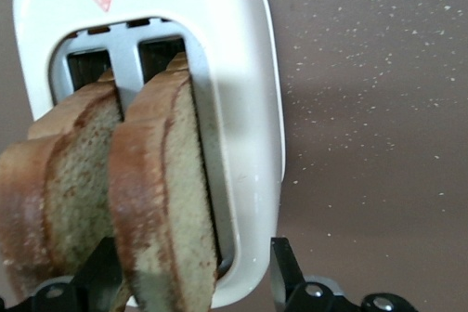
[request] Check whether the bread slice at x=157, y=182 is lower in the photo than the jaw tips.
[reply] No.
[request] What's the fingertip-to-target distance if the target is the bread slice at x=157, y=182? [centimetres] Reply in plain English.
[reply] About 6.4 centimetres straight-line.
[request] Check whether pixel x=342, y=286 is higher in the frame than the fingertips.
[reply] No.
